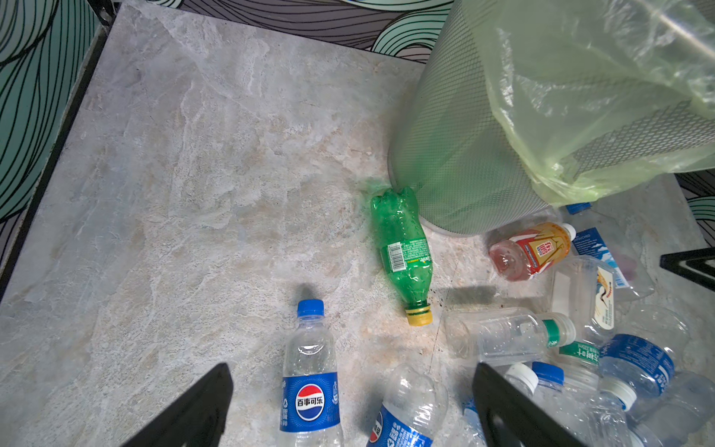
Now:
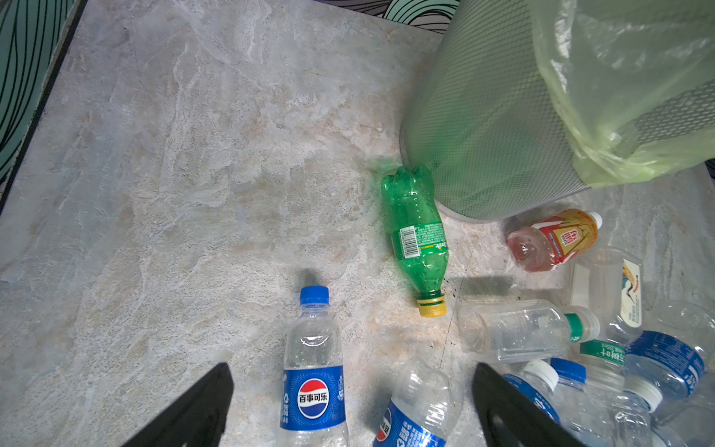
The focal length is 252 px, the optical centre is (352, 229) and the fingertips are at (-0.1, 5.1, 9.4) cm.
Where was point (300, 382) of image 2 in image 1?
[298, 388]
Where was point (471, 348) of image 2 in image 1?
[457, 354]
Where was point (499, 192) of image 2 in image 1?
[477, 209]
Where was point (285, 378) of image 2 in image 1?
[284, 385]
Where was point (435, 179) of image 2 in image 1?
[419, 198]
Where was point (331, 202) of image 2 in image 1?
[326, 221]
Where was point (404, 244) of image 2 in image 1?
[392, 258]
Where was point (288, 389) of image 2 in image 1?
[287, 394]
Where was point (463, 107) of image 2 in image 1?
[439, 137]
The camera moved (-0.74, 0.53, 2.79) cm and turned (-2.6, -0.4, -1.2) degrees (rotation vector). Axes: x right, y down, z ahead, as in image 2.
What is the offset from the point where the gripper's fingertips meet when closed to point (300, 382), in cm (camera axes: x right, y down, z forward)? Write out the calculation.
Match in image 1: (298, 388)
Lens distortion: small, but non-square pixels can throw off triangulation
Depth by eye ~ 21.3 cm
Right of the camera ~ -4.4 cm
Down from the camera ~ 12.1 cm
From the fingertips = (right, down, depth) - fingertips = (-4.4, 12.1, 21.3) - (-0.1, 5.1, 9.4) = (-4.3, 7.0, 11.9) cm
Would closing now pinch that exact spot? no
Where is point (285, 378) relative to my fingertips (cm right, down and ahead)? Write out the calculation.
Match in image 1: (284, 385)
Lens distortion: small, but non-square pixels can throw off triangulation
Depth by eye ~ 22.3 cm
Right of the camera ~ -5.9 cm
Down from the camera ~ 12.3 cm
From the fingertips = (right, down, depth) - fingertips = (-5.9, 12.3, 22.3) - (-0.1, 5.1, 9.4) = (-5.8, 7.2, 12.9) cm
Would closing now pinch that exact spot? no
